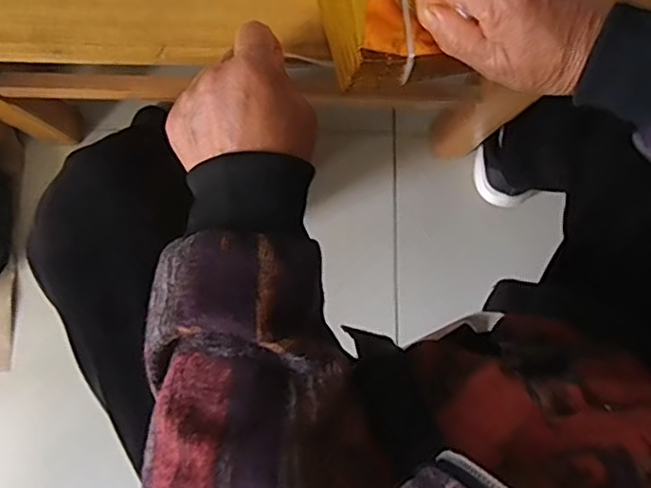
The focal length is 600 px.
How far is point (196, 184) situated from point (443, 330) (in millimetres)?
549

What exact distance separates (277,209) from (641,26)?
0.211 metres

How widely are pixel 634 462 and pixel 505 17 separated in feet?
0.673

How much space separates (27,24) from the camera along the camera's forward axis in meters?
0.373

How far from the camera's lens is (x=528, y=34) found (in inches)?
12.01

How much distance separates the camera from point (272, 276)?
0.949 ft

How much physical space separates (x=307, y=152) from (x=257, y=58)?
5.8cm

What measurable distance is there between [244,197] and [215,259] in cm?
3.8

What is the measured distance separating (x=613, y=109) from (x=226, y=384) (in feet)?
0.827

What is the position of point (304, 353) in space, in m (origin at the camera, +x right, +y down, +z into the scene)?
(-0.011, 0.049, 0.294)

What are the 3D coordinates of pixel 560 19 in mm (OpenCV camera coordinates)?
(122, -117, 303)

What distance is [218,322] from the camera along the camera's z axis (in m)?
0.279

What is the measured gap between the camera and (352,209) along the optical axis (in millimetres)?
978

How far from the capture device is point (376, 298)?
984mm

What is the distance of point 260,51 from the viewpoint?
31.2cm

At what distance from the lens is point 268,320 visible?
0.283m

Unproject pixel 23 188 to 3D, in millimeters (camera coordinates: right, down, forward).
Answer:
(-421, -79, 808)

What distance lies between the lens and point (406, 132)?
2.817ft
